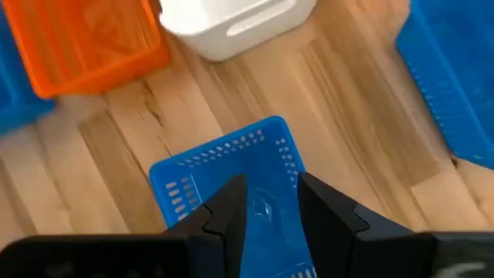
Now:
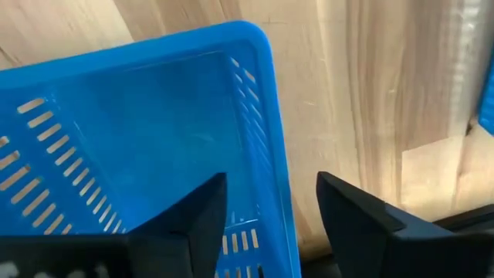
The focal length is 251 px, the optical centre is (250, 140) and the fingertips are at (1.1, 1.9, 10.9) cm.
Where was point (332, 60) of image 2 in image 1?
[330, 134]
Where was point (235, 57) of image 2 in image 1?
[275, 137]
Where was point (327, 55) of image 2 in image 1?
[327, 131]
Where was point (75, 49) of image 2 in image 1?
[198, 142]
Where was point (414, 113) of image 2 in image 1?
[402, 157]
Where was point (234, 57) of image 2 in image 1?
[275, 138]
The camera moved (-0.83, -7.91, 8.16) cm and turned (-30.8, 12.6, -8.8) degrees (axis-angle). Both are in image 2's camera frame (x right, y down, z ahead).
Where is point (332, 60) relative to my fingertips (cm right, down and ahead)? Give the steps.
Same point in image 1: (330, 134)
Lens distortion: small
Corrected for the turn = (330, 134) rotated by (30.8, -12.6, 8.8) degrees = (290, -3)
Shift in y = -3 - 60 = -63 px
Pixels from centre = -3 - 140 = -143 px
Depth = (focal length · move down - pixels from centre · move ahead) / shift = (251 · (-7.91) - (-143) · 8.16) / (-63) = (-1985.41 - (-1166.88)) / (-63) = -818.53 / (-63) = 13.0 cm
Right of the camera = (x - centre x) · depth / focal length = (332 - 250) · 13.0 / 251 = 4.2 cm
Down from the camera = (y - centre y) · depth / focal length = (60 - 140) · 13.0 / 251 = -4.1 cm
From the fingertips = (right, down, depth) - fingertips = (4.2, -4.1, 13.0) - (1.1, 1.9, 10.9) = (3.1, -6.0, 2.1) cm
Would the fingertips close on that exact spot? no
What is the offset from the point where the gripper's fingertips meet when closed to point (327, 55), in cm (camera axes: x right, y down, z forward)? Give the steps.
Same point in image 1: (327, 131)
Lens distortion: small
Corrected for the turn = (327, 131) rotated by (30.8, -12.6, 8.8) degrees = (288, -8)
Shift in y = -8 - 55 = -63 px
Pixels from centre = -8 - 140 = -148 px
Depth = (focal length · move down - pixels from centre · move ahead) / shift = (251 · (-7.91) - (-148) · 8.16) / (-63) = (-1985.41 - (-1207.68)) / (-63) = -777.73 / (-63) = 12.3 cm
Right of the camera = (x - centre x) · depth / focal length = (327 - 250) · 12.3 / 251 = 3.8 cm
Down from the camera = (y - centre y) · depth / focal length = (55 - 140) · 12.3 / 251 = -4.2 cm
From the fingertips = (right, down, depth) - fingertips = (3.8, -4.2, 12.3) - (1.1, 1.9, 10.9) = (2.7, -6.1, 1.4) cm
Would the fingertips close on that exact spot? no
